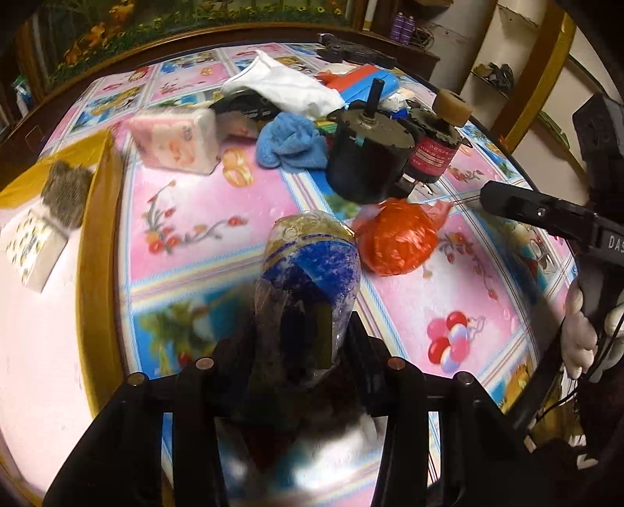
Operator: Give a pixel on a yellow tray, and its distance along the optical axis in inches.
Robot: (97, 218), 4.6 in
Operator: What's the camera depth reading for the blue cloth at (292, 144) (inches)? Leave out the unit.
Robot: 6.2
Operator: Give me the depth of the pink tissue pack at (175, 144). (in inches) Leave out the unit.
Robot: 5.8
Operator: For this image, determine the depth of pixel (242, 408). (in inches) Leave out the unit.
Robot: 4.1
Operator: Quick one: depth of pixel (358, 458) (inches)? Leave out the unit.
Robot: 3.7
